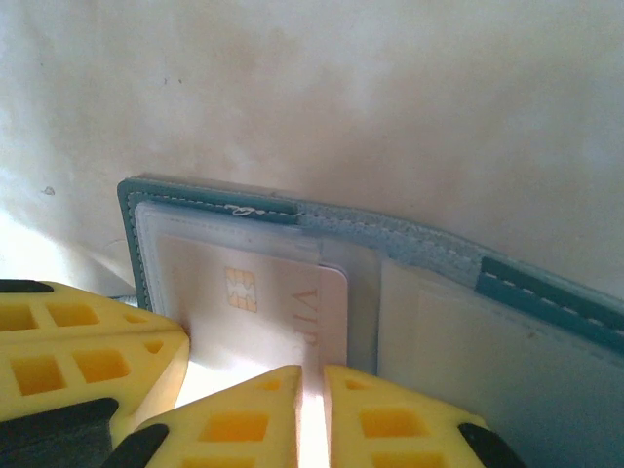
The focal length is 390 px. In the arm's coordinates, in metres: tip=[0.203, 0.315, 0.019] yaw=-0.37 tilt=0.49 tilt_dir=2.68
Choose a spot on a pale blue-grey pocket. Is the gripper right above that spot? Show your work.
Pale blue-grey pocket: at (468, 352)
Going straight down, the gripper lands at: (316, 379)
Offset right in the image: about 0.032 m
Offset up in the image: about 0.018 m
Image right, in the arm's axes = (cos(yaw), sin(yaw)) = (cos(-0.37), sin(-0.37)) = (0.932, -0.362)
Image up, in the arm's axes = (-sin(yaw), cos(yaw)) = (0.362, 0.932)
Move = offset right * image right + offset up * image up = 0.032 * (0.932, -0.362) + 0.018 * (0.362, 0.932) = (0.036, 0.005) m
Goal = tip + move = (0.203, 0.315) + (0.036, 0.005) = (0.239, 0.320) m
Length of the move = sqrt(0.036^2 + 0.005^2) = 0.036 m
Lined up (within 0.02 m)? 0.036 >= 0.02, so no
